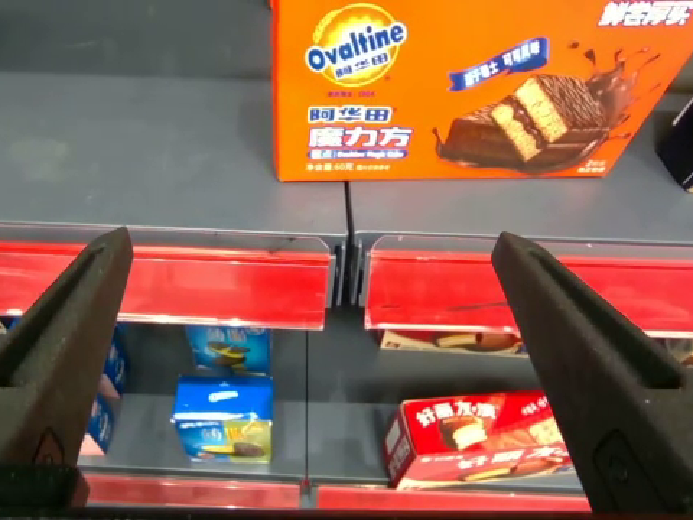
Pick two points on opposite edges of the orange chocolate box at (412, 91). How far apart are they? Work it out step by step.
Actual size ≈ 19.1 cm
Endpoints: (273, 91), (664, 91)
Size in the image = 664 − 273 = 391 px
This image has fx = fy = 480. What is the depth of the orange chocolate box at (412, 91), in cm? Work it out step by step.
Distance from the camera = focal length × actual size / size in the image = 480 × 19.1 / 391 = 23.4 cm
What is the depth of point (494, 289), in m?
0.241
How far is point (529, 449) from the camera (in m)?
0.483
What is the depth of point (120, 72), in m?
0.328
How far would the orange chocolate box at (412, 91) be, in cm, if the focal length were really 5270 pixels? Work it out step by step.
Distance from the camera = focal length × actual size / size in the image = 5270 × 19.1 / 391 = 257.4 cm
